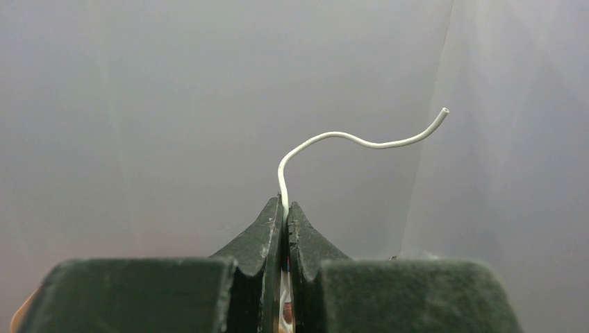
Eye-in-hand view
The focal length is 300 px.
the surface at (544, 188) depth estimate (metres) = 0.645
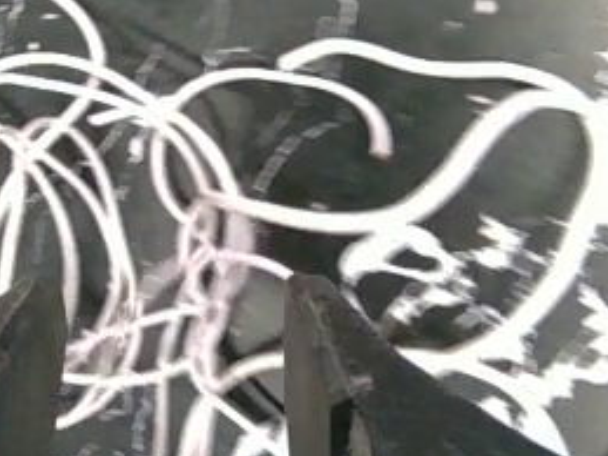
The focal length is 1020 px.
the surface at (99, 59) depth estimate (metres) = 0.212
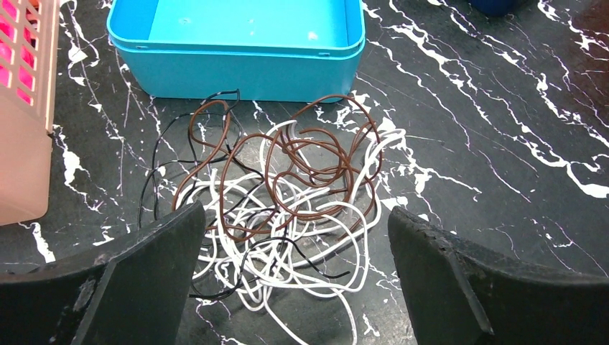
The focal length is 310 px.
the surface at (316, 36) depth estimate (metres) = 0.291
